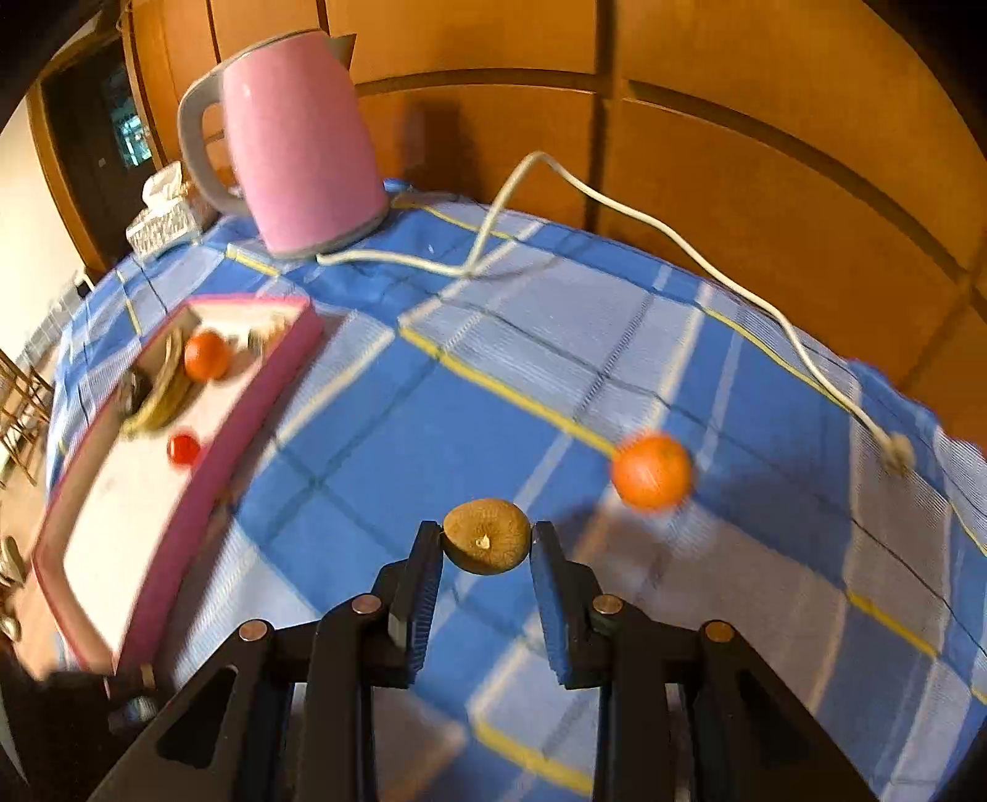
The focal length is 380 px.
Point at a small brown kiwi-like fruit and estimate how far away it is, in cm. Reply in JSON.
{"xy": [488, 535], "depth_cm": 11.1}
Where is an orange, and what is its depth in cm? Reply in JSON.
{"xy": [652, 466], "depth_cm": 16.3}
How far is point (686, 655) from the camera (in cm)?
6.1
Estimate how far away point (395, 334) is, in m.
0.242
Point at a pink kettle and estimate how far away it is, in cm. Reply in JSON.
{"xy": [300, 145], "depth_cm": 22.8}
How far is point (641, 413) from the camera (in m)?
0.210
